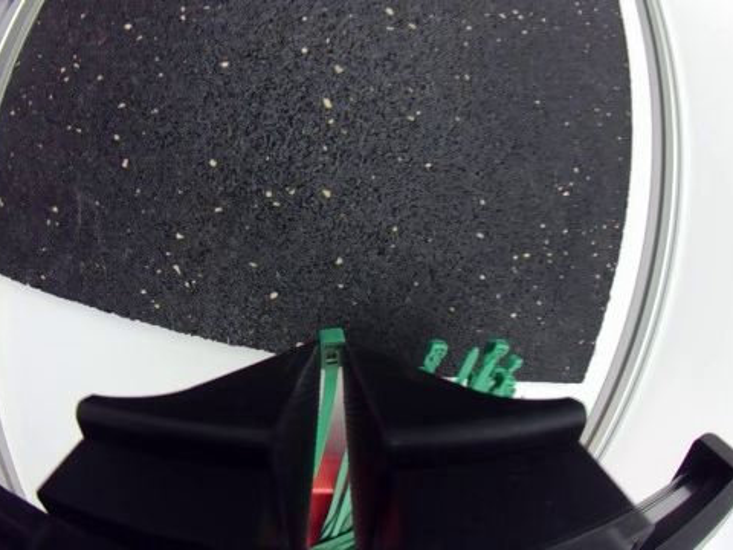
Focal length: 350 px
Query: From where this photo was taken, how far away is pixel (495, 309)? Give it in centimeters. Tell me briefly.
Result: About 26cm from the camera.
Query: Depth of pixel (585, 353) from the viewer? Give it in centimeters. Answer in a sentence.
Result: That's 31cm.
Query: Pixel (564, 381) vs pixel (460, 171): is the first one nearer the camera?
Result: Nope
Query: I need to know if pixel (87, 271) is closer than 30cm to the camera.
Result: Yep
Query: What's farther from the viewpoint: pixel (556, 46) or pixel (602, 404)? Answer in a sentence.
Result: It would be pixel (602, 404).
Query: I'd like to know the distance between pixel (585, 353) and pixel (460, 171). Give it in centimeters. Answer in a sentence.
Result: I get 24cm.
